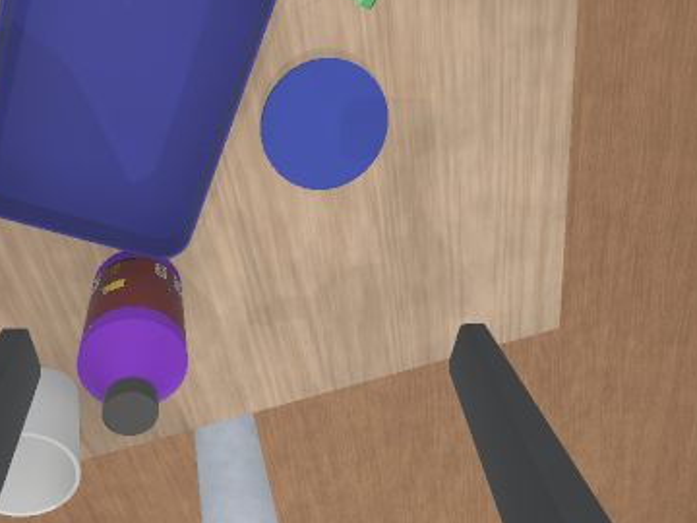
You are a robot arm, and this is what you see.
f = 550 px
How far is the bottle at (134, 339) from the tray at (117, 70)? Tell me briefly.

Roughly 17.3 centimetres.

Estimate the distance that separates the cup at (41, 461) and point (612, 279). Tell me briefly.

I get 147.8 centimetres.

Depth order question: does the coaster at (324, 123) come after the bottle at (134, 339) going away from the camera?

Yes.

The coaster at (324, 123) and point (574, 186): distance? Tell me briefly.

I'd say 113.4 centimetres.

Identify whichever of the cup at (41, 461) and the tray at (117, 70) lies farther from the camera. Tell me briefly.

The cup is farther.

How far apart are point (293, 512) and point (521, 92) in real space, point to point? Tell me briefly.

I get 147.1 centimetres.

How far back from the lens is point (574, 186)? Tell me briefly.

Estimated at 139.4 centimetres.

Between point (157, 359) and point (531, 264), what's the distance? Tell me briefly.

Estimated: 34.1 centimetres.

